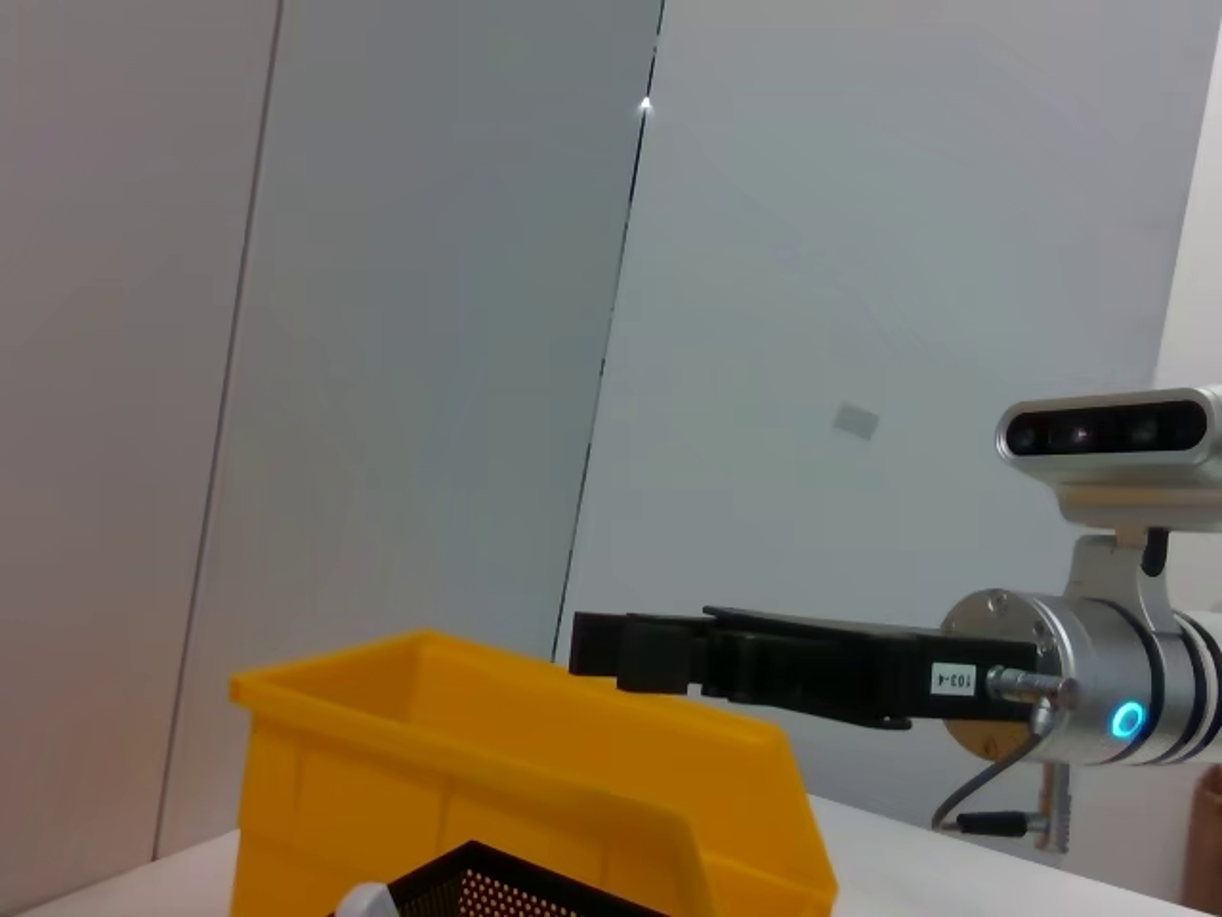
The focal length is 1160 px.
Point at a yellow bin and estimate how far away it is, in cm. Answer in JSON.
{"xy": [405, 749], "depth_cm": 41.2}
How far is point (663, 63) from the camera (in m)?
0.904
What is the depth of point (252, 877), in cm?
44.4
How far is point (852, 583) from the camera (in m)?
0.885
